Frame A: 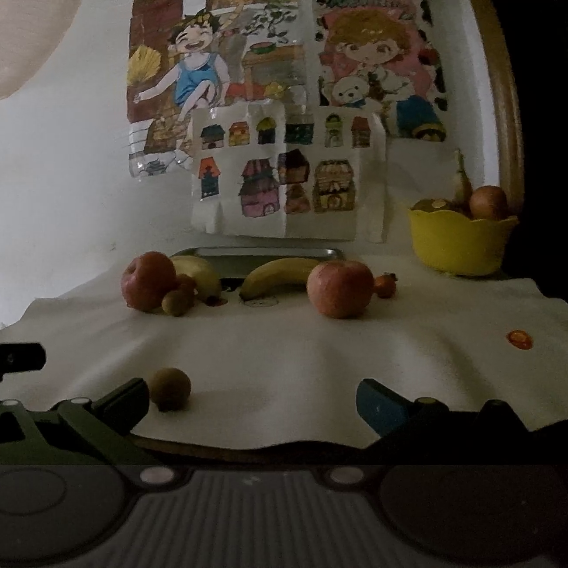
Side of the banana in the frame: left.
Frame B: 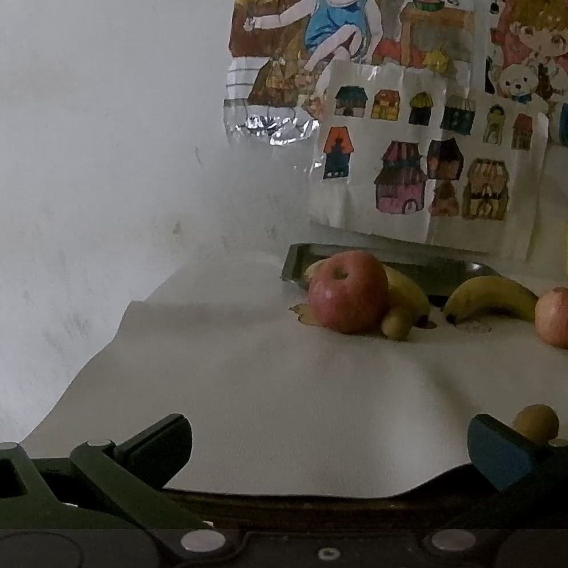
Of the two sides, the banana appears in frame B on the right.
